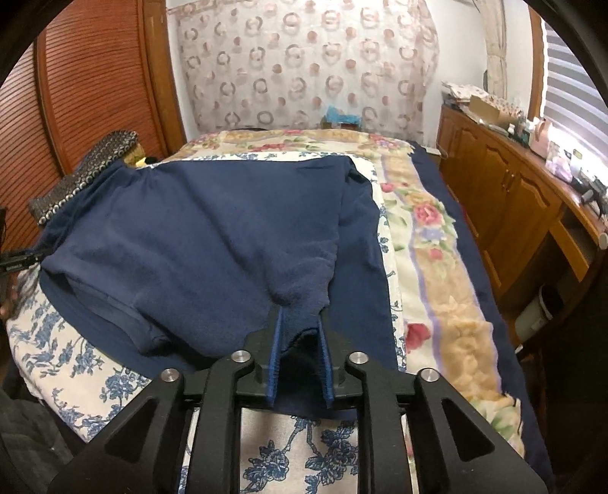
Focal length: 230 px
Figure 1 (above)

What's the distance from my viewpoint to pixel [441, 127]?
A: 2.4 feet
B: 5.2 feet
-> B
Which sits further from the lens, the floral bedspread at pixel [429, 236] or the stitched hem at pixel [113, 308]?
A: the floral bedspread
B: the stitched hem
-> A
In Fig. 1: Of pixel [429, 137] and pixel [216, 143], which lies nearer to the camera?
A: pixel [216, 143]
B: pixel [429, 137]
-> A
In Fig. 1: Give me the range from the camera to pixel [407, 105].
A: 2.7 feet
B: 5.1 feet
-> B
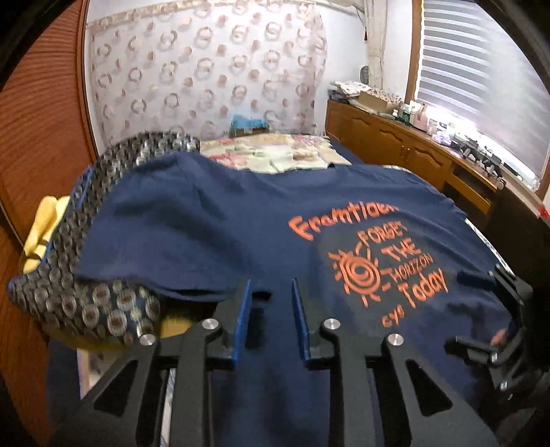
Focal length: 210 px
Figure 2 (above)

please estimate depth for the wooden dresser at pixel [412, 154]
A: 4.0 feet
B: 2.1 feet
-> A
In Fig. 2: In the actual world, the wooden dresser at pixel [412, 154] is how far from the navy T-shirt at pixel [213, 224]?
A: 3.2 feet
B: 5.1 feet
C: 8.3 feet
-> B
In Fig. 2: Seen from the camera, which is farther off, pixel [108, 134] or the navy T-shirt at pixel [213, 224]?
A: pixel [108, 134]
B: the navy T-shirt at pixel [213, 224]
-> A
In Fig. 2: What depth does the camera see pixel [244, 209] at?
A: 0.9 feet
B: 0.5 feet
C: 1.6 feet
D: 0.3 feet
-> A
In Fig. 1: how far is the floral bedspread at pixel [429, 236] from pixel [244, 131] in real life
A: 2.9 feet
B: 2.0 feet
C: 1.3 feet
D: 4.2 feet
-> D
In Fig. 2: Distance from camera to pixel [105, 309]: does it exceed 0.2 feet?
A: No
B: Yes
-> B
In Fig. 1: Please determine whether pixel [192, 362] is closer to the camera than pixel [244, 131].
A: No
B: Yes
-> B
